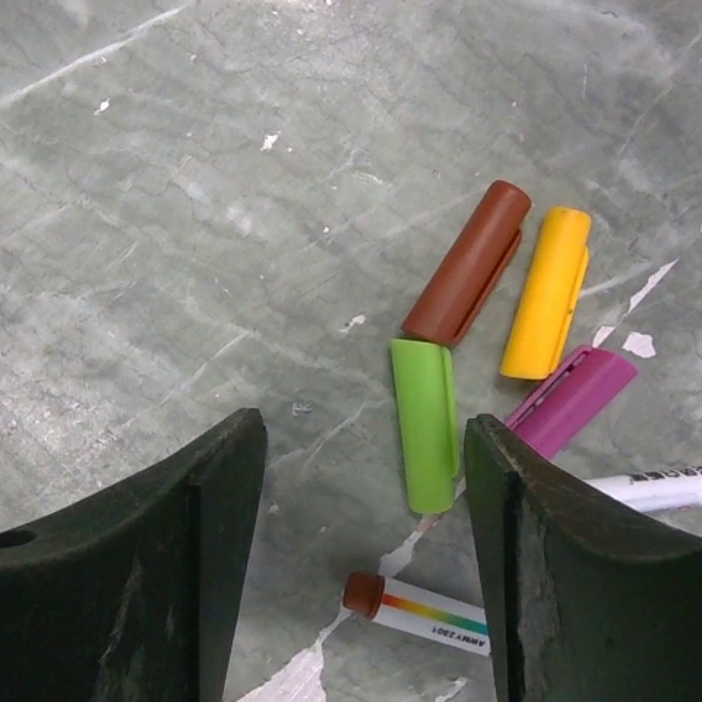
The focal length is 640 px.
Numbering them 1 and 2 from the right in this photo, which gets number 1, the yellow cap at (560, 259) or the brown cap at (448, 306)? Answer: The yellow cap
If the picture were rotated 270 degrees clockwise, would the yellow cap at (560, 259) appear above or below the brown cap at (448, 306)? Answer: Above
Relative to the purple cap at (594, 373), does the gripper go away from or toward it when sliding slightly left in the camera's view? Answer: Away from
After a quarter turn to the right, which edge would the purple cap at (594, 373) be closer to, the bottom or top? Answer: Bottom
